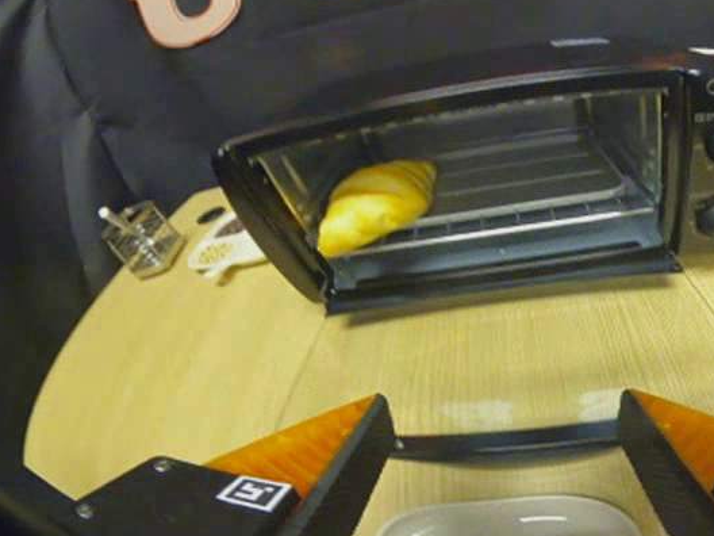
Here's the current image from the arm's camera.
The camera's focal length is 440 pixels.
If I'm looking through this camera, how far away is the black toaster oven near (709, 152)?
Answer:
19.9 centimeters
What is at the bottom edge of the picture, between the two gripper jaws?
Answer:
It is part of a white dish or plate.
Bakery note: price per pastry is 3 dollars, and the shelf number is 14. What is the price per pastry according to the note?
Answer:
The price per pastry is 3 dollars.
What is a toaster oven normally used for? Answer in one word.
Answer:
Cooking
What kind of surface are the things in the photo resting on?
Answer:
They are resting on a light wooden table.
